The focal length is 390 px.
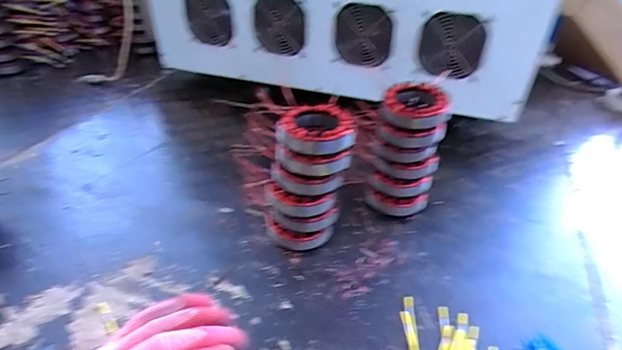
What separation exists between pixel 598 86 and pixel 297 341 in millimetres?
1046

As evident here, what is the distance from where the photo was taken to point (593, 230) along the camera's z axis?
57.0 centimetres

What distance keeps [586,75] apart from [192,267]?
1078 mm

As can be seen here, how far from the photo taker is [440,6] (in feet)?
2.209

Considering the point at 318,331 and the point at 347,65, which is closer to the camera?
the point at 318,331

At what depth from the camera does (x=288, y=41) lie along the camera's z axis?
2.628 feet

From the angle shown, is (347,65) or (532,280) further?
(347,65)

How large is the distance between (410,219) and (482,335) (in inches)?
7.84

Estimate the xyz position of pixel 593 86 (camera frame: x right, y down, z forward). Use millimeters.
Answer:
(735, -230, 1017)

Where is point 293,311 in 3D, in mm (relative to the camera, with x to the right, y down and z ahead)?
(-20, 161, 463)

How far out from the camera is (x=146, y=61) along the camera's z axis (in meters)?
1.147

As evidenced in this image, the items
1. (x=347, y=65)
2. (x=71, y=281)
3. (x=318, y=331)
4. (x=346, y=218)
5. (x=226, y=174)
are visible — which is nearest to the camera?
(x=318, y=331)

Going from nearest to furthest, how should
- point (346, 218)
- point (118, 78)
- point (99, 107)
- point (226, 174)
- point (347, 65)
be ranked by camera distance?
point (346, 218) < point (226, 174) < point (347, 65) < point (99, 107) < point (118, 78)

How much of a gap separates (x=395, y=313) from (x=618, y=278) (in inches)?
11.74

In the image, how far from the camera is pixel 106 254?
0.531 m

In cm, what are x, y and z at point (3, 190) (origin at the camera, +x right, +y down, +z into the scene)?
(-44.9, 2.3, 57.1)

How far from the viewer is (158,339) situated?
0.254 metres

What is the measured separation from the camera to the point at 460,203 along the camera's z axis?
0.623 metres

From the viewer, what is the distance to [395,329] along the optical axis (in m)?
0.445

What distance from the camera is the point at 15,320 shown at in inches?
17.22

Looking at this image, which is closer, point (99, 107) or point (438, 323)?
point (438, 323)

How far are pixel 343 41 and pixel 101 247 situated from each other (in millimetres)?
536

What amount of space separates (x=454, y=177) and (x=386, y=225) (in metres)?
0.178
